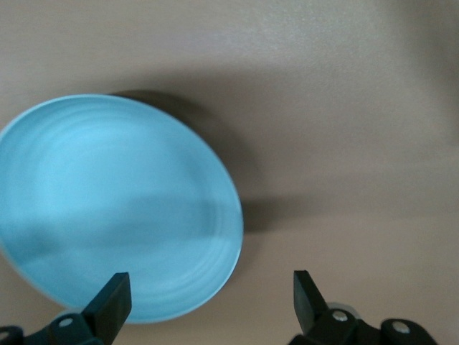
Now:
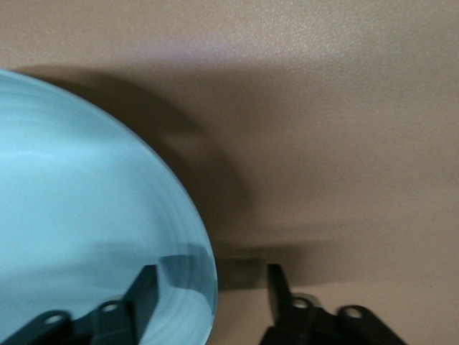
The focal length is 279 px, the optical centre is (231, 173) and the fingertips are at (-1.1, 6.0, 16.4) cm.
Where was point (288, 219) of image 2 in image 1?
[287, 177]
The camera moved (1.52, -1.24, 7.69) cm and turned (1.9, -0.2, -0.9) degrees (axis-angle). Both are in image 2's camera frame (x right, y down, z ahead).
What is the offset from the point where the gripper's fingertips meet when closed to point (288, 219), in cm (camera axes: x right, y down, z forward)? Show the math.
In image 1: (287, 177)
Lens distortion: small
Corrected for the turn = (287, 177) rotated by (-1.9, 0.2, 0.9) degrees = (288, 187)
Parallax in y = 187 - 219 = -32 px
Pixels from centre = 187 - 173 = 14 px
Depth = (focal length * move down - pixels from centre * move ahead) / parallax = (279 * (-1.24) - 14 * 7.69) / (-32) = (-345.96 - 107.66) / (-32) = -453.62 / (-32) = 14.2 cm
Right of the camera = (x - centre x) * depth / focal length = (288 - 231) * 14.2 / 279 = 2.9 cm
Down from the camera = (y - centre y) * depth / focal length = (219 - 173) * 14.2 / 279 = 2.3 cm
Offset = (right, down, depth) - fingertips = (2.9, 2.3, 14.2) - (-1.1, 6.0, 16.4) = (4.0, -3.7, -2.2) cm
Between the fingers? no
